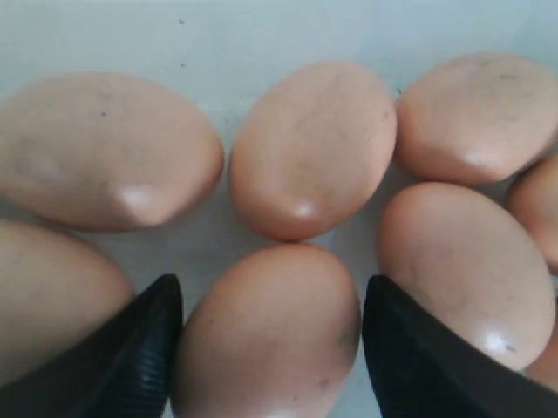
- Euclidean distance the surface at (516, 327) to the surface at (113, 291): 9.4 cm
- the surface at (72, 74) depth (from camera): 10.5 cm
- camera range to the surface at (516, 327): 10.3 cm
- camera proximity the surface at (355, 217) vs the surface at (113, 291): The surface at (113, 291)
